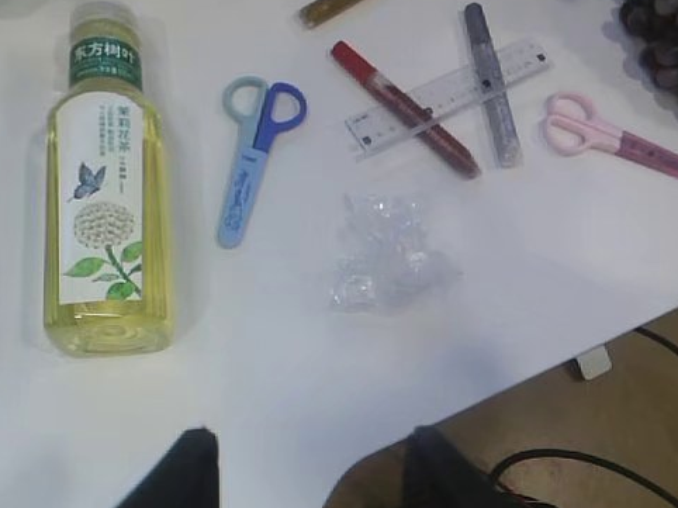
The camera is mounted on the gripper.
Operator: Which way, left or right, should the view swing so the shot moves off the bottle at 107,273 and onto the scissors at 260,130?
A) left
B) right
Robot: B)
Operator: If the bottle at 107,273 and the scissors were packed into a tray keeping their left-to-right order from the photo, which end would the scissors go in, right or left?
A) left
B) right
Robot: B)
